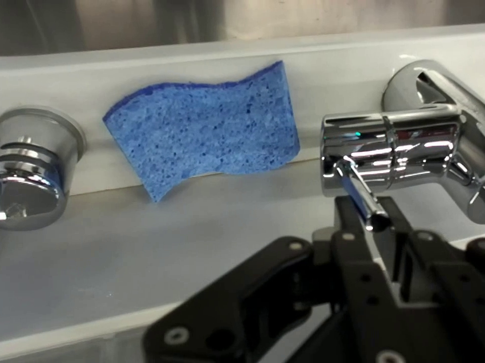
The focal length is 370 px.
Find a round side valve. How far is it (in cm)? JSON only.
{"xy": [358, 144], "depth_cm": 19.8}
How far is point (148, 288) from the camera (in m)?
0.21
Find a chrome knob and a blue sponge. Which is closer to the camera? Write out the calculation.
Chrome knob: at (25, 166), depth ≈ 18.2 cm
Blue sponge: at (207, 120), depth ≈ 22.5 cm
Depths: 18.2 < 22.5
Answer: chrome knob
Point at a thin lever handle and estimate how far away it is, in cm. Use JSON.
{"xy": [358, 191], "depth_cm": 17.5}
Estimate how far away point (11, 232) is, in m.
0.23
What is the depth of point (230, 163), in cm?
24.9
